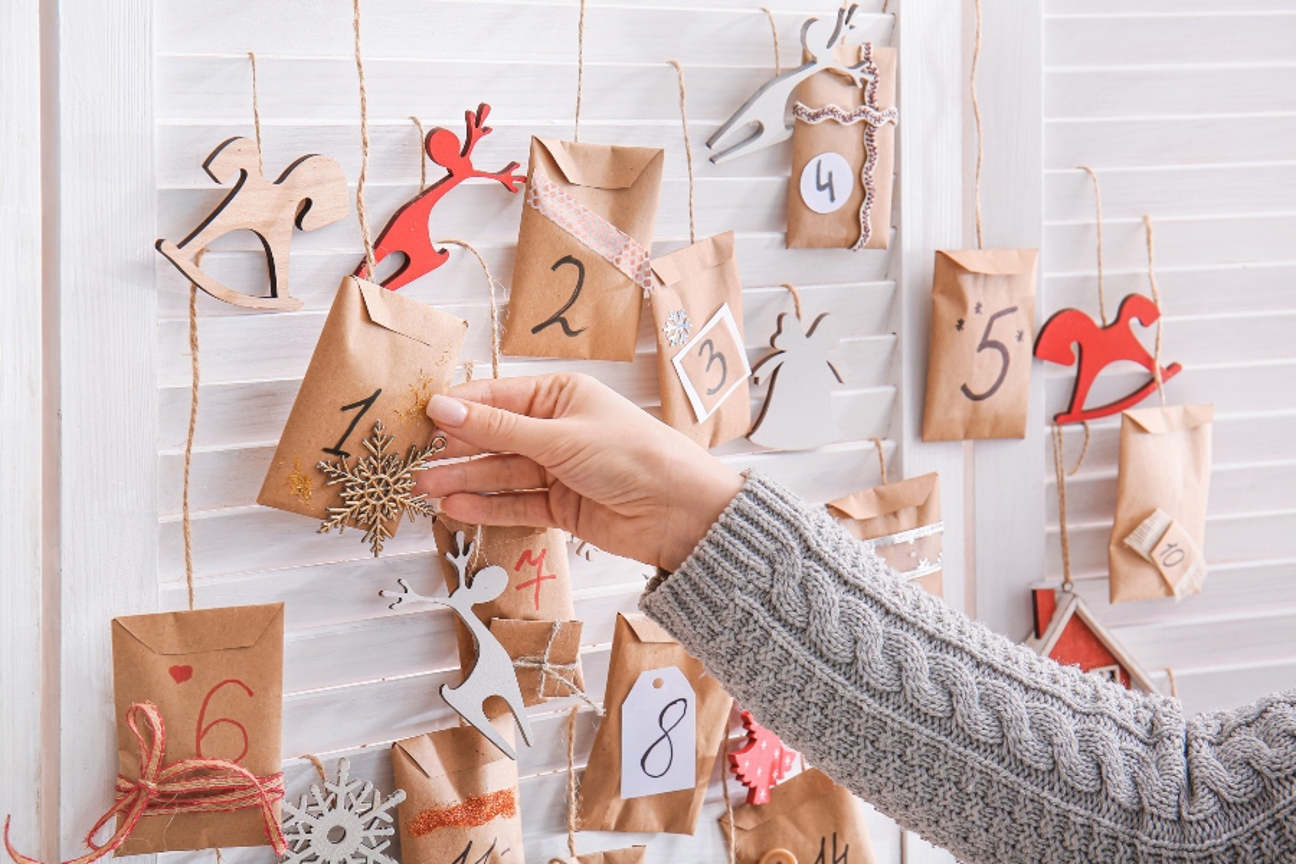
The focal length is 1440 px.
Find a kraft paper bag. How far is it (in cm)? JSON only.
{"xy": [202, 710], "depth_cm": 77.5}
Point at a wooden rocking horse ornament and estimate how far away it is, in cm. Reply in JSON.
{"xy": [262, 216], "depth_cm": 77.1}
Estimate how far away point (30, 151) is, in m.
0.746
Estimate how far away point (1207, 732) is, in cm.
73.5
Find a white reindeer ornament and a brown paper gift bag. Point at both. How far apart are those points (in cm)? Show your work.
White reindeer ornament: pixel (486, 644), depth: about 82.6 cm
Brown paper gift bag: pixel (360, 389), depth: about 76.3 cm
Gap across the image: about 15.6 cm
Depth gap = 82.6 - 76.3 = 6.3 cm
Distance = sqrt(gap across the image^2 + depth gap^2) = sqrt(15.6^2 + 6.3^2) = 16.8 cm
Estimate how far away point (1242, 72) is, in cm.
108.0
